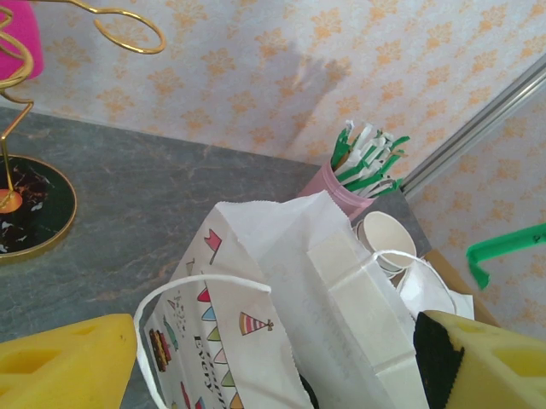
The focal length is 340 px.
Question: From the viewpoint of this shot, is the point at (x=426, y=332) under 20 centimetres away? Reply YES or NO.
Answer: YES

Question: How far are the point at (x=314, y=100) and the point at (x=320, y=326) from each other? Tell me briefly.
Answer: Approximately 47.4 centimetres.

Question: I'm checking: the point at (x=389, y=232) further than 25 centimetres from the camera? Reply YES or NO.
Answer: YES

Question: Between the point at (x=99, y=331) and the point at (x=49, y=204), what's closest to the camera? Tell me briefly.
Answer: the point at (x=99, y=331)

